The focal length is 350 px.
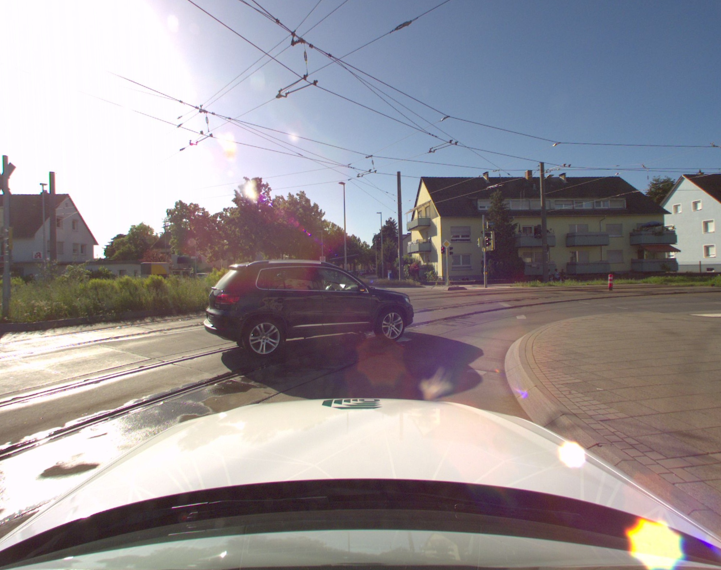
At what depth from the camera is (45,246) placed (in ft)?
116

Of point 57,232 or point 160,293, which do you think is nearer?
point 160,293

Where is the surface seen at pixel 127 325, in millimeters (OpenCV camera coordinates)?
(-6443, 1109, 9541)

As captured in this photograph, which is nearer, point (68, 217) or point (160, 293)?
point (160, 293)

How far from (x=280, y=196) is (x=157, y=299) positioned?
5102cm

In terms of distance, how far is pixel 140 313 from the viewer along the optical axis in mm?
11039

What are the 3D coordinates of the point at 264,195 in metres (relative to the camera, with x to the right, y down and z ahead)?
(-12.51, -11.45, 44.54)

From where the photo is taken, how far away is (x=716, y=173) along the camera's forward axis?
145ft

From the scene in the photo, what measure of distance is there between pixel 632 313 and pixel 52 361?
13.0 meters

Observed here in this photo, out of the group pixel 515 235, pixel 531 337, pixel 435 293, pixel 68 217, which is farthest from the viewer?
pixel 68 217

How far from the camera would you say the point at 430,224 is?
38548mm

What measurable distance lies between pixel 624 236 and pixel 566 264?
7.06 metres

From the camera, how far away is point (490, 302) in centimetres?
1370

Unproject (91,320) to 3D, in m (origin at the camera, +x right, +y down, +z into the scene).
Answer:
(-7.67, 0.99, 9.76)

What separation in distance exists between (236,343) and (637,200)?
47303mm

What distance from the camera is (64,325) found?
929 centimetres

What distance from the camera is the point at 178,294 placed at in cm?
1255

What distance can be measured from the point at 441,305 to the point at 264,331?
333 inches

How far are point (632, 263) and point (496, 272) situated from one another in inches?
703

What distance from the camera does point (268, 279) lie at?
624 centimetres

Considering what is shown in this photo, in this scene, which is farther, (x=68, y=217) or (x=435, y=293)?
(x=68, y=217)

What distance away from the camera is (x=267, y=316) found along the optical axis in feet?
19.9

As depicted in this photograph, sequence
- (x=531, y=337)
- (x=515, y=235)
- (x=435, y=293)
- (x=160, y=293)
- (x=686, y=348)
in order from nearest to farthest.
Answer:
(x=686, y=348)
(x=531, y=337)
(x=160, y=293)
(x=435, y=293)
(x=515, y=235)
